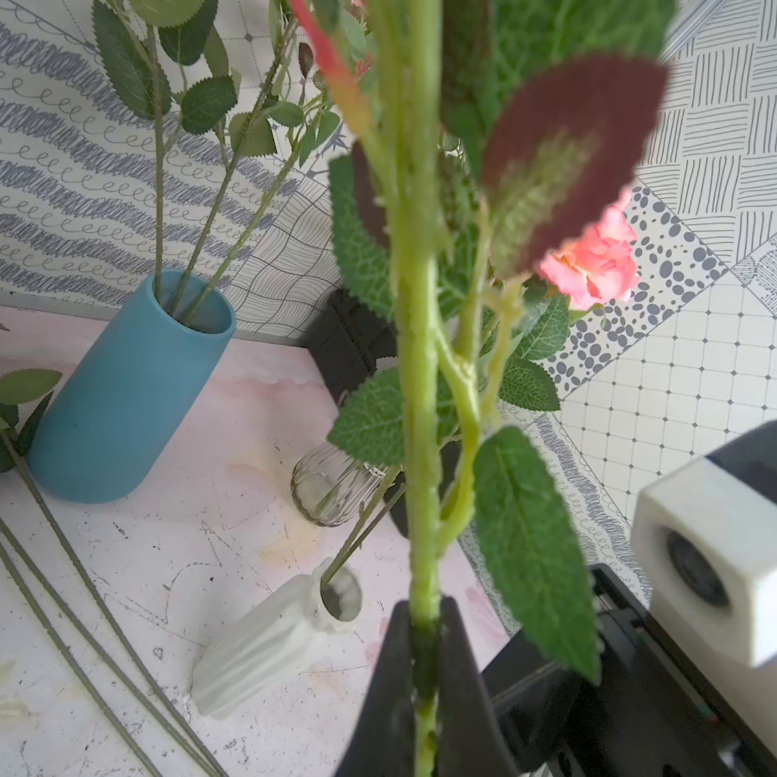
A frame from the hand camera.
Tell me if the white vase seen at column 272, row 645 is wider than 4 cm. (yes/no) yes
Tell me how far into the scene the blue vase seen at column 120, row 406 sits, measured from the camera. I need it in centimetres. A rough figure will do. around 34 cm
How far is the blue vase seen at column 120, row 406 from the white vase seen at column 272, row 645? I need it in centimetres. A rough figure will do. around 21 cm
